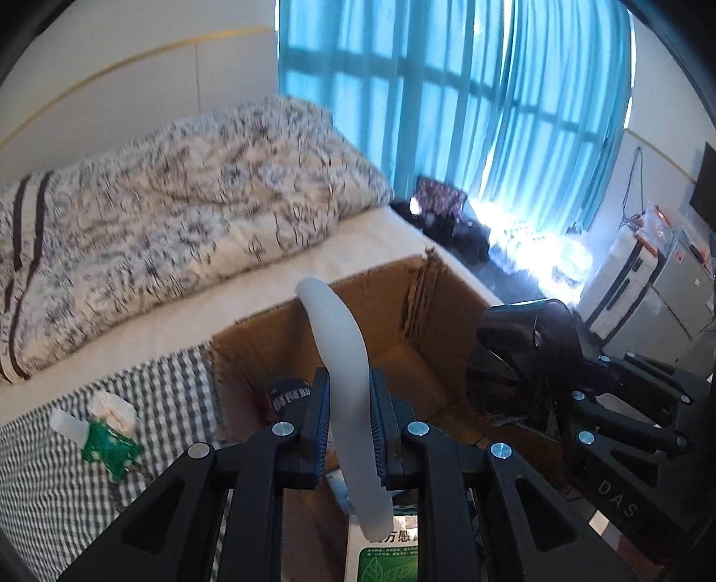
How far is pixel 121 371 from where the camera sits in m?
0.317

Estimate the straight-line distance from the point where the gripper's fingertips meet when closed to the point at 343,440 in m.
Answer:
0.032

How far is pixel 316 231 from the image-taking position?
1.567 ft

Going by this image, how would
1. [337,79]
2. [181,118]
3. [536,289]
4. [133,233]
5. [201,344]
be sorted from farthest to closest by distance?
1. [536,289]
2. [337,79]
3. [181,118]
4. [133,233]
5. [201,344]

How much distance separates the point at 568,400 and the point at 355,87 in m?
1.460

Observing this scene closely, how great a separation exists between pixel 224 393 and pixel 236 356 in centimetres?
4.9

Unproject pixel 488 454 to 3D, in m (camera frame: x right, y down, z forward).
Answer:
(0.041, 0.043, 0.065)

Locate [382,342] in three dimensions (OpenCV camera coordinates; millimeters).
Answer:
(43, 42, 333)

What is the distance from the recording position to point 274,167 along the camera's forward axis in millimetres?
503

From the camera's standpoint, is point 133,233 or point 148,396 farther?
point 133,233

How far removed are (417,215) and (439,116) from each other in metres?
0.703

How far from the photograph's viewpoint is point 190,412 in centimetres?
29.4

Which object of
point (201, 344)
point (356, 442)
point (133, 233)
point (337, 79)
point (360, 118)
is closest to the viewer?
point (356, 442)

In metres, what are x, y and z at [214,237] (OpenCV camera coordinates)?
(-0.226, -0.118, 0.422)

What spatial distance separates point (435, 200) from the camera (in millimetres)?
1691

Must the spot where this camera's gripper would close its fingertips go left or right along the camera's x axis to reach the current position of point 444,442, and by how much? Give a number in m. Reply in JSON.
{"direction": "right", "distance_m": 0.029}

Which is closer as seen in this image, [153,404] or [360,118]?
[153,404]

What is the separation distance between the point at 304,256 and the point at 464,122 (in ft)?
5.676

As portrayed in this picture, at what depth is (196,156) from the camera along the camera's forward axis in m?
0.495

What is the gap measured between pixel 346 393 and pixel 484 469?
0.211 feet

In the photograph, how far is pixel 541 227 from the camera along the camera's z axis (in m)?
1.608

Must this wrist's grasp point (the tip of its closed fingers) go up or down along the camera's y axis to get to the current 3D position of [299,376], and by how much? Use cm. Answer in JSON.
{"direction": "down", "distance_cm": 3.9}

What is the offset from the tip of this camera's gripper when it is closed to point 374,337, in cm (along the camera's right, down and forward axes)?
(3.2, 0.0, 18.6)

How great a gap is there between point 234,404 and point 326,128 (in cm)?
68.1

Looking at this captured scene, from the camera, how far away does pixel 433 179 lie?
1712 millimetres

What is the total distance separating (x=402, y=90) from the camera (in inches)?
45.99

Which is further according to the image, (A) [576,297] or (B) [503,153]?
(B) [503,153]
